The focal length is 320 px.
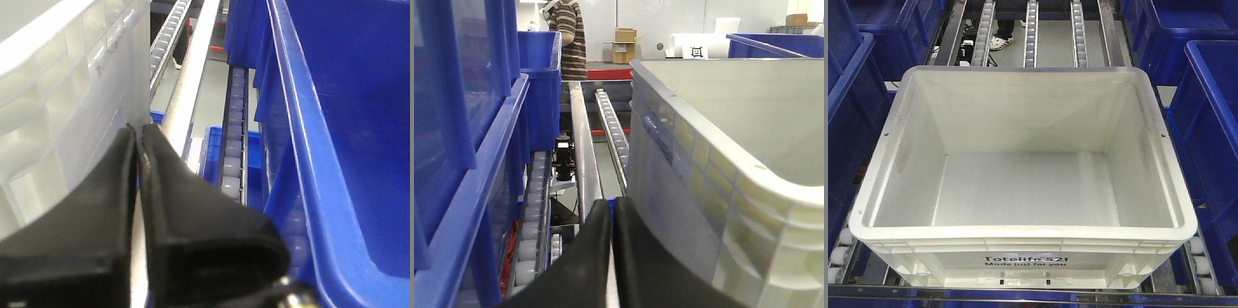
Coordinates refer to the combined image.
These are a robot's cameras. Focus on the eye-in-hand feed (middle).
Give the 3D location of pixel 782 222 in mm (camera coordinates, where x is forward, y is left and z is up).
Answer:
(154, -83, -40)

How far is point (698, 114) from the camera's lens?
23.7 centimetres

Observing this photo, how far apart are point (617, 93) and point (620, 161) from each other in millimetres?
407

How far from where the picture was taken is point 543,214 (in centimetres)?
46.5

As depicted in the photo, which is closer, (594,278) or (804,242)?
(594,278)

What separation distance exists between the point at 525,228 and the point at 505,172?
0.09 m

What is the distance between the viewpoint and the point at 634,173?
43.5 cm

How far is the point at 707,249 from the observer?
21.3cm

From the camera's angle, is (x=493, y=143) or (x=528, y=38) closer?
(x=493, y=143)

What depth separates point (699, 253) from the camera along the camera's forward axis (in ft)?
0.75

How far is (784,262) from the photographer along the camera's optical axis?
16.2 cm

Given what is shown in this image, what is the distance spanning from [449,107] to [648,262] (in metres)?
0.20

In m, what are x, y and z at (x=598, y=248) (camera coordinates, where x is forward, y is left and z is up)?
(0.083, 0.003, -0.028)

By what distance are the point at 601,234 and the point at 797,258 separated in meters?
0.12

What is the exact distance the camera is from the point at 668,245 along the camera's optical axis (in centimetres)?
29.8

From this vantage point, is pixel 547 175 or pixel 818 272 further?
pixel 547 175

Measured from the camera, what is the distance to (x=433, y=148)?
201 millimetres
